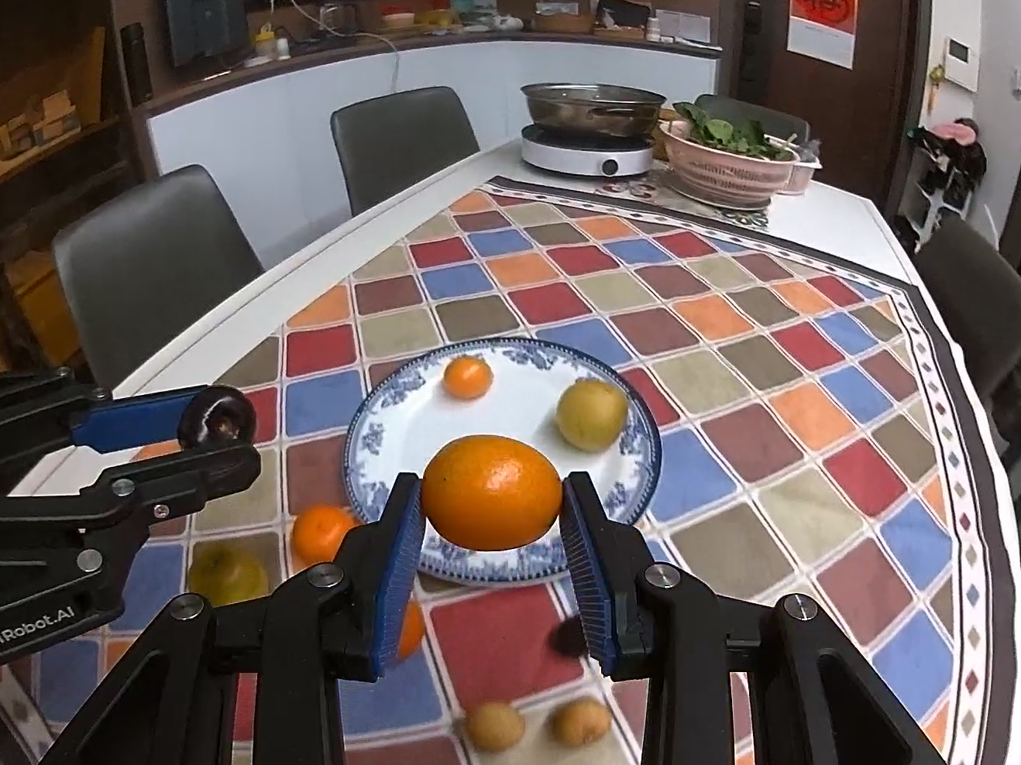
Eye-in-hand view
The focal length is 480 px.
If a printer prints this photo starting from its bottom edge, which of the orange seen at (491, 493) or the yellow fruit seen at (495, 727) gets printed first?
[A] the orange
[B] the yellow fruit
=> [B] the yellow fruit
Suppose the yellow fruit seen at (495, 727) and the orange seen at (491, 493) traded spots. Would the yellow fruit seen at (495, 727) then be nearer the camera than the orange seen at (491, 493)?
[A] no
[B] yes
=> [B] yes
